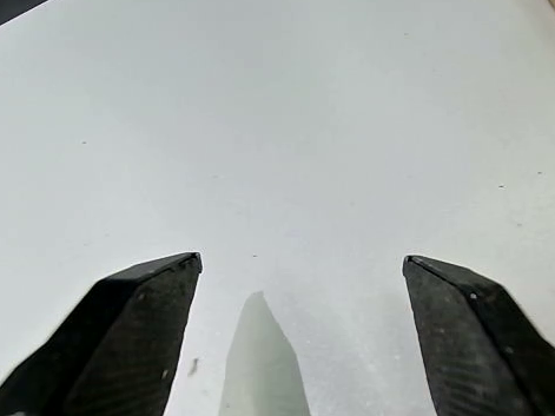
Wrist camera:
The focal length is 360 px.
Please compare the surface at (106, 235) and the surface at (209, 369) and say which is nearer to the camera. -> the surface at (209, 369)
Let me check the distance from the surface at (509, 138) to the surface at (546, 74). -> 1.4 inches
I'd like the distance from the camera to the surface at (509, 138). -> 5.1 inches
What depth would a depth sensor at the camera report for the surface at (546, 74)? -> 5.5 inches
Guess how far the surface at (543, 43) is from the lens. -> 5.9 inches
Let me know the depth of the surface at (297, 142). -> 6.3 inches
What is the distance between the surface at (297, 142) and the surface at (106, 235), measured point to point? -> 3.6 inches
